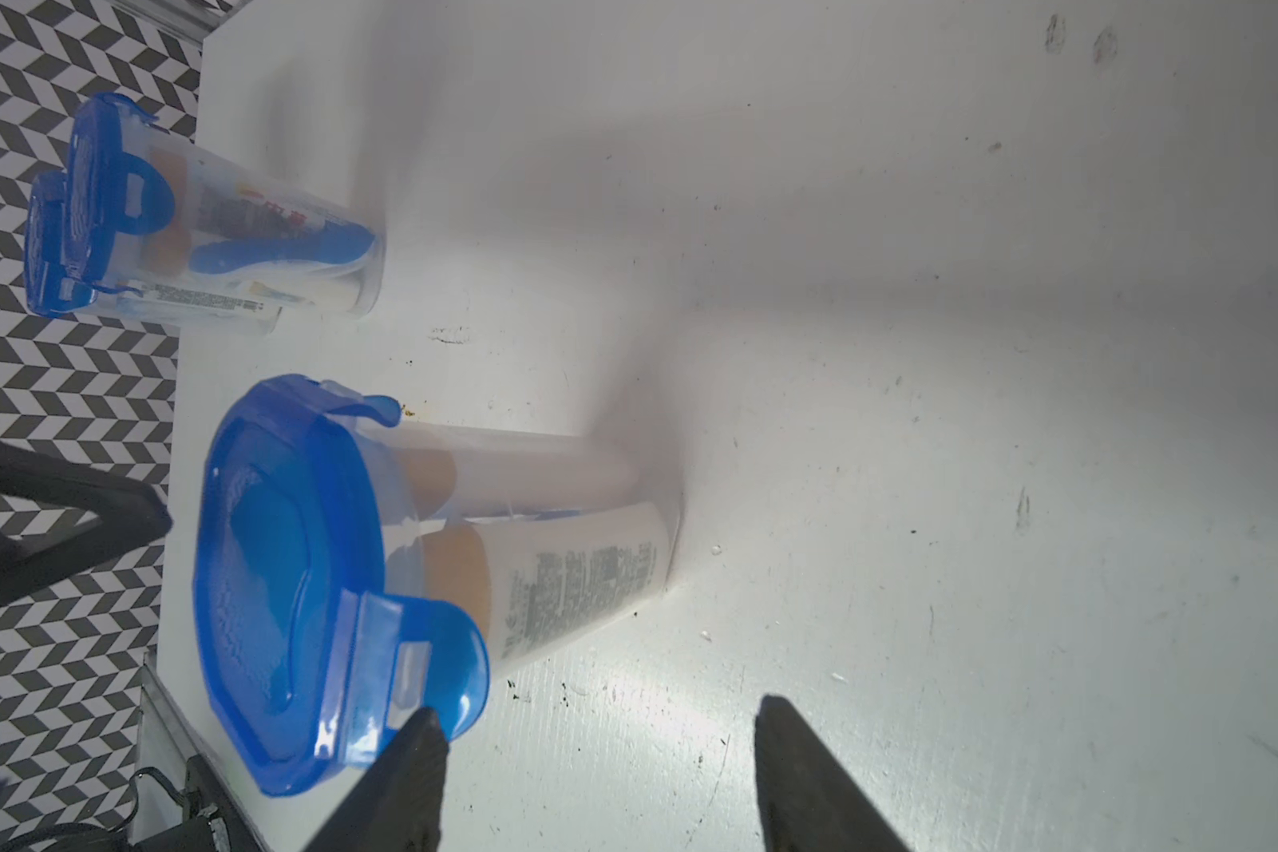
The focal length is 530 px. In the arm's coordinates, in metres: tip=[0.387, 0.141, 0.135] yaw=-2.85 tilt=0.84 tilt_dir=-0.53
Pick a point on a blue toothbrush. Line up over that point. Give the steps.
Blue toothbrush: at (273, 251)
Going straight down, the gripper lands at: (779, 617)
Gap right in the image ≈ -0.253 m
Gap up in the image ≈ 0.167 m
Image right, in the arm's axes = (cos(yaw), sin(yaw)) = (cos(-2.85), sin(-2.85)) = (-0.958, -0.287)
Image up, in the arm's axes = (-sin(yaw), cos(yaw)) = (0.287, -0.958)
Move = gap right × image right + gap up × image up = -0.253 × (-0.958, -0.287) + 0.167 × (0.287, -0.958) = (0.290, -0.087) m
Goal = tip + move = (0.387, 0.141) + (0.290, -0.087) = (0.677, 0.054) m
Distance to move = √(0.290² + (-0.087)²) = 0.303 m
Lined up before the move (within 0.02 m)? 0.303 ≥ 0.02, so no
